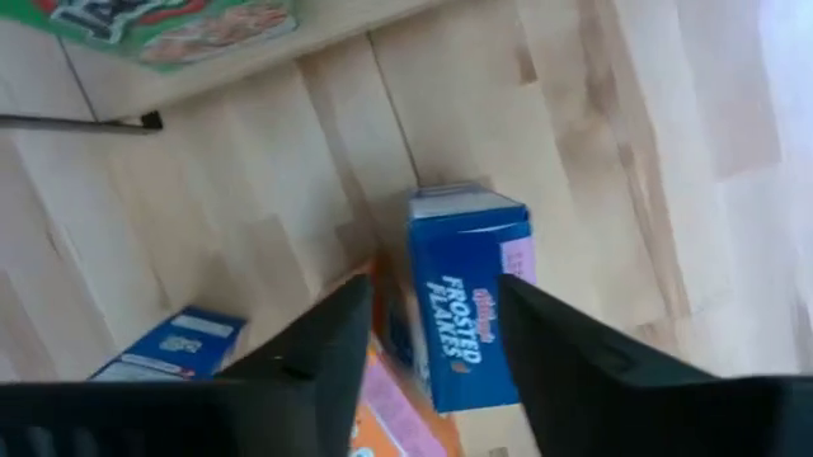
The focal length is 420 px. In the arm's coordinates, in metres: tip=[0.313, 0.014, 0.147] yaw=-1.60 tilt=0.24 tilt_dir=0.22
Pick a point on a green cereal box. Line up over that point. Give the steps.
Green cereal box: pixel (165, 33)
Where the gripper would land: (440, 271)
Error right in the image ≈ -0.104 m
Error up in the image ≈ 0.084 m
Image right, in the arm's axes = (cos(yaw), sin(yaw)) = (cos(-1.60), sin(-1.60)) = (-0.029, -1.000)
Image up, in the arm's axes = (-sin(yaw), cos(yaw)) = (1.000, -0.029)
Move = error right × image right + error up × image up = -0.104 × (-0.029, -1.000) + 0.084 × (1.000, -0.029) = (0.087, 0.102) m
Target = tip + move = (0.313, 0.014) + (0.087, 0.102) = (0.400, 0.116) m
Distance to move = √(0.087² + 0.102²) = 0.134 m
Lined up to begin with (within 0.02 m)? 0.134 ≥ 0.02, so no
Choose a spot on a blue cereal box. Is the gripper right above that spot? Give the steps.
Blue cereal box: pixel (470, 224)
Where the gripper would land: (440, 271)
Error right in the image ≈ 0.010 m
Error up in the image ≈ 0.016 m
Image right, in the arm's axes = (cos(yaw), sin(yaw)) = (cos(-1.60), sin(-1.60)) = (-0.029, -1.000)
Image up, in the arm's axes = (-sin(yaw), cos(yaw)) = (1.000, -0.029)
Move = error right × image right + error up × image up = 0.010 × (-0.029, -1.000) + 0.016 × (1.000, -0.029) = (0.016, -0.010) m
Target = tip + move = (0.313, 0.014) + (0.016, -0.010) = (0.329, 0.004) m
Distance to move = √(0.016² + (-0.010)²) = 0.019 m
Lined up (within 0.02 m)? 0.019 < 0.02, so yes
